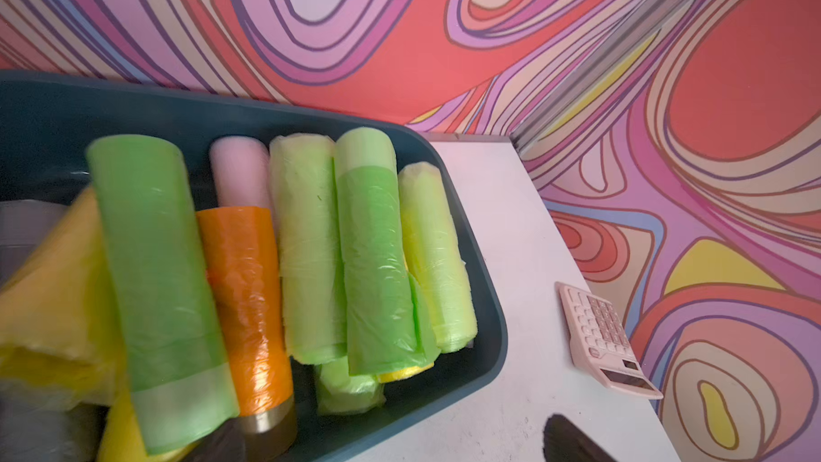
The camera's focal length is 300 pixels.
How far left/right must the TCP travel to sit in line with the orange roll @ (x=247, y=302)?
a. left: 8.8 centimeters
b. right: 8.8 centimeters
a. left: 8.8 centimeters
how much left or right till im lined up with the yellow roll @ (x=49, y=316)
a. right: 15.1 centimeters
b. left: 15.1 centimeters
b. left: 15.1 centimeters
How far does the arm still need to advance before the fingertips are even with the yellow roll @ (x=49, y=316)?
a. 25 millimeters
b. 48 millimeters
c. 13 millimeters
b. 48 millimeters
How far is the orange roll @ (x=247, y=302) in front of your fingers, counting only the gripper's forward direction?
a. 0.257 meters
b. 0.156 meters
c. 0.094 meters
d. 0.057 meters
c. 0.094 meters
